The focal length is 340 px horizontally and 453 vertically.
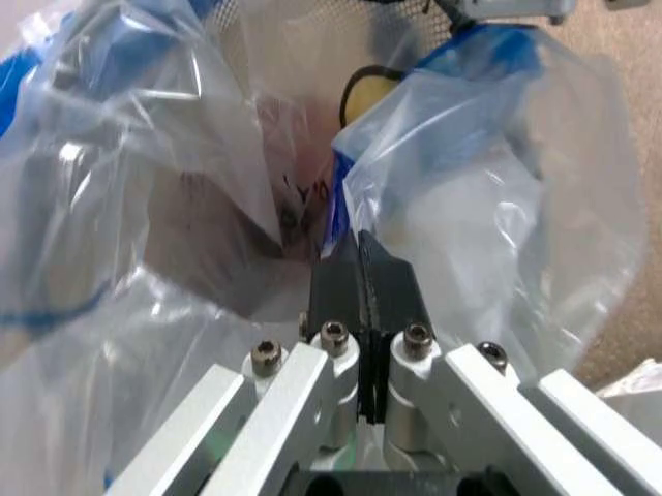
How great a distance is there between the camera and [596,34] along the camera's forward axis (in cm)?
59.2

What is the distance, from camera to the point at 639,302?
45.8cm

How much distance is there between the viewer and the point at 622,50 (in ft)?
1.91
